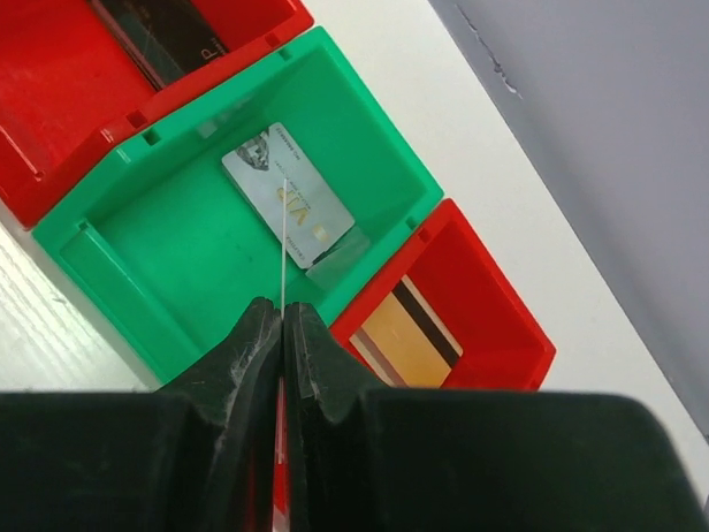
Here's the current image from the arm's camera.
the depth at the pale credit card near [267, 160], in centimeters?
31.6 centimeters.
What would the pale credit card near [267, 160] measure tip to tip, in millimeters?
86 millimeters.
